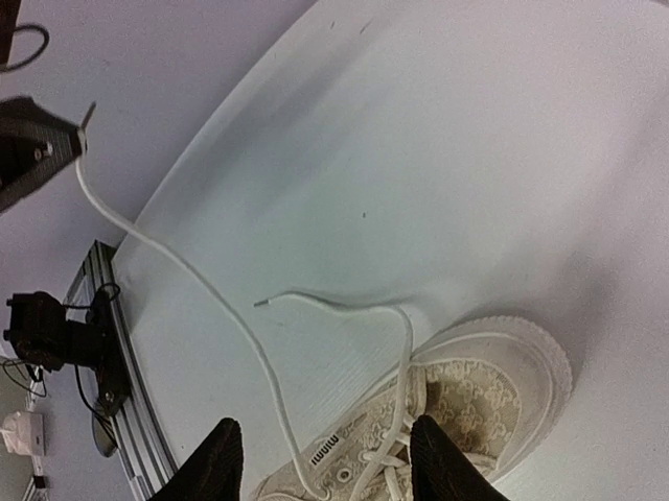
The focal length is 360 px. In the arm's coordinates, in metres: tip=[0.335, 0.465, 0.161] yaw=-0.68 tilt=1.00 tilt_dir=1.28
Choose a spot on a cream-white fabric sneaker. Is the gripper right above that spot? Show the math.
Cream-white fabric sneaker: pixel (491, 378)
Going straight down, the gripper lands at: (449, 411)
Gap right in the image ≈ 0.035 m
Gap up in the image ≈ 0.017 m
Image right, in the arm's axes = (cos(yaw), sin(yaw)) = (cos(-0.68), sin(-0.68)) = (0.778, -0.629)
Image up, in the arm's axes = (-sin(yaw), cos(yaw)) = (0.629, 0.778)
Move = gap right × image right + gap up × image up = 0.035 × (0.778, -0.629) + 0.017 × (0.629, 0.778) = (0.038, -0.009) m
New position = tip + move = (0.335, 0.465) + (0.038, -0.009) = (0.373, 0.456) m
Length of the move = √(0.038² + (-0.009)²) = 0.039 m
Lined up (within 0.02 m)? 0.039 ≥ 0.02, so no
